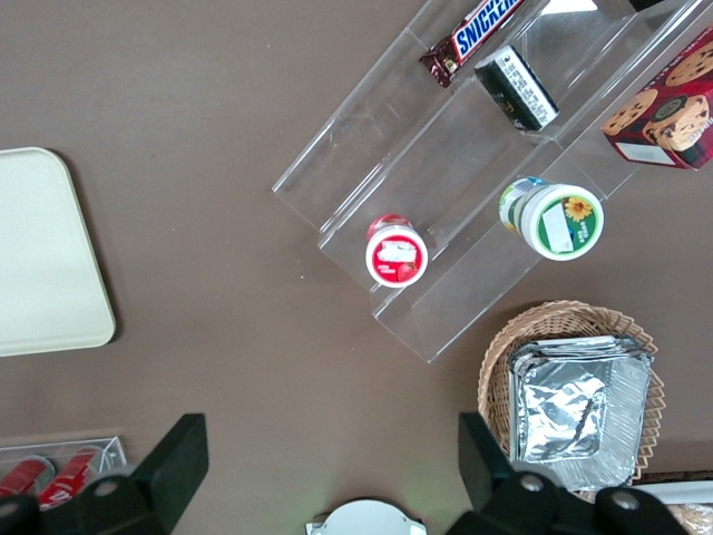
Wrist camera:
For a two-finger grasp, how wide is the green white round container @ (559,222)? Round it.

5 cm

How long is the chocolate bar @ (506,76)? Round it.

8 cm

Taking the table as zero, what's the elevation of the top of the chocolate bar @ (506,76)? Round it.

14 cm

